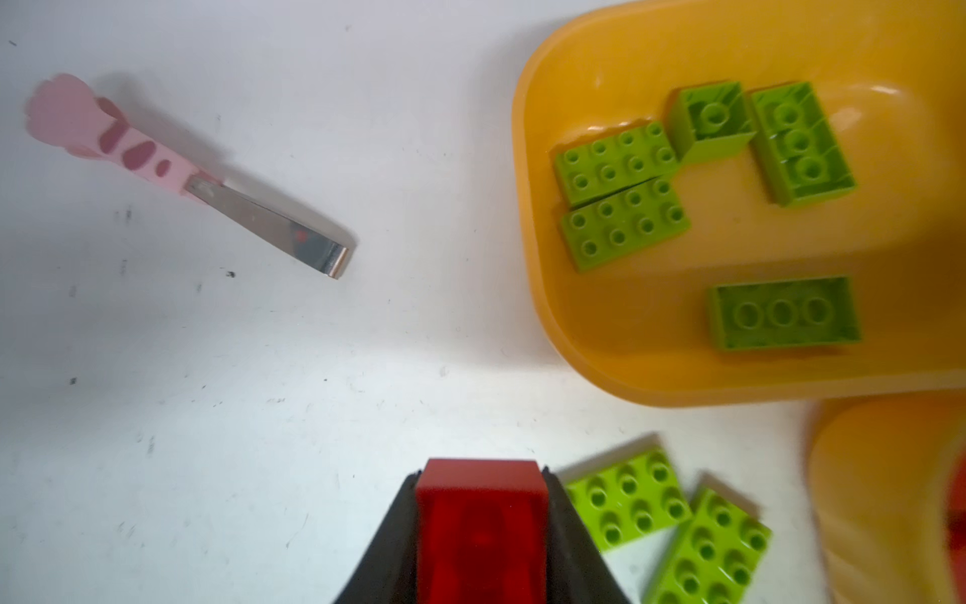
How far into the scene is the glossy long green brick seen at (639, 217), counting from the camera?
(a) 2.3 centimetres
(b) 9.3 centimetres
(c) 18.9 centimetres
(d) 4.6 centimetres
c
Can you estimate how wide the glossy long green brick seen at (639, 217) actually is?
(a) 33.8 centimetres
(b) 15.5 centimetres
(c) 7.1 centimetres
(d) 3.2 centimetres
d
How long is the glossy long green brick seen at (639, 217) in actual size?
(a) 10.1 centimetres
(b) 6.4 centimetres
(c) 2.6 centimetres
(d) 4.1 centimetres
b
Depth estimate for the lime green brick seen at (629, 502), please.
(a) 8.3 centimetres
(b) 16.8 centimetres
b
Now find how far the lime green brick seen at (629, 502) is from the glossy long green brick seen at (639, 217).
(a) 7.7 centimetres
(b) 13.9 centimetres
b
